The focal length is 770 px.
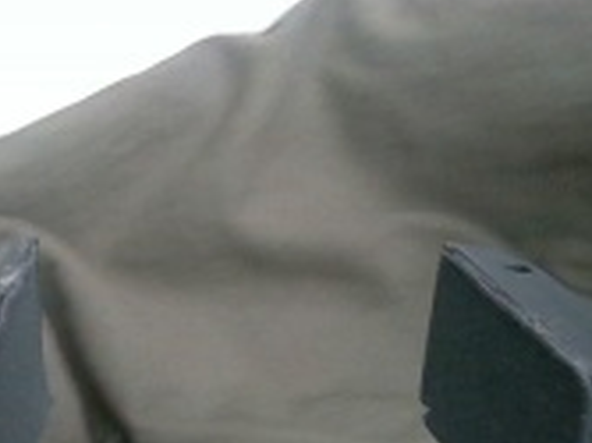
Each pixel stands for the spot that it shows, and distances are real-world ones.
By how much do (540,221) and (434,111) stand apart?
0.042 m

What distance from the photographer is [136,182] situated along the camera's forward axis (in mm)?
192

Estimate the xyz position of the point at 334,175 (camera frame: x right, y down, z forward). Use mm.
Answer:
(10, -12, 220)

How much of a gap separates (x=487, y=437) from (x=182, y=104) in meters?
0.127

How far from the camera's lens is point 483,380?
0.095 metres

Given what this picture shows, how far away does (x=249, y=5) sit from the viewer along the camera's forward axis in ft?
0.674

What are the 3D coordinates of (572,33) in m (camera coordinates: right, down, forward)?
(0.070, -0.048, 0.219)

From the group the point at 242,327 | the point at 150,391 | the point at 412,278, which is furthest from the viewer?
the point at 412,278

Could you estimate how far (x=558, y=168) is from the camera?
0.223 m

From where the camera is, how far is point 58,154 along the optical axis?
17.6cm

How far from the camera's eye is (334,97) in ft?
0.725

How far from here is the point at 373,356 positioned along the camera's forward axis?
0.670ft

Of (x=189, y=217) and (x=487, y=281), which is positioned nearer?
(x=487, y=281)

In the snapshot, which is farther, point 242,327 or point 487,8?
point 487,8

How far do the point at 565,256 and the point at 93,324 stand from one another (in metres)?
0.134

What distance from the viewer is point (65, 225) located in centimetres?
17.7

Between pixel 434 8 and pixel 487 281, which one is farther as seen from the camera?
pixel 434 8

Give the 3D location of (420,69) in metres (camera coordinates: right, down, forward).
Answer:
(0.033, -0.042, 0.225)

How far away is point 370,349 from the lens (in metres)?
0.206

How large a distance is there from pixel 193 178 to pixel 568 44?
0.344 ft

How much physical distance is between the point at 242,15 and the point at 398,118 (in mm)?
53

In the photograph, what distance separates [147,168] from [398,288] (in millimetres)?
77

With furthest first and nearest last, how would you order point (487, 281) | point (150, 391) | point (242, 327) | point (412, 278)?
point (412, 278) > point (242, 327) > point (150, 391) > point (487, 281)
